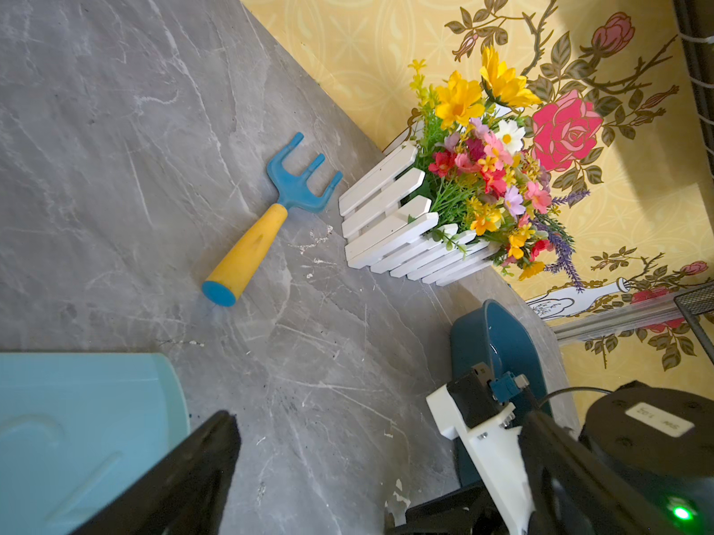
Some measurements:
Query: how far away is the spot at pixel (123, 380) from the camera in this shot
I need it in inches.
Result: 7 in
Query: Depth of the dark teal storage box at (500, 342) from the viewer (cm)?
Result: 49 cm
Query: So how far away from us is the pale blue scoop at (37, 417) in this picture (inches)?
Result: 6 in
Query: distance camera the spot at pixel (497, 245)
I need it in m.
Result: 0.35 m
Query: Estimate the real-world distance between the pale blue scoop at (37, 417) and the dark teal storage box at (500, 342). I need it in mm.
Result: 518 mm
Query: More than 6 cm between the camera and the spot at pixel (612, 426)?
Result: Yes
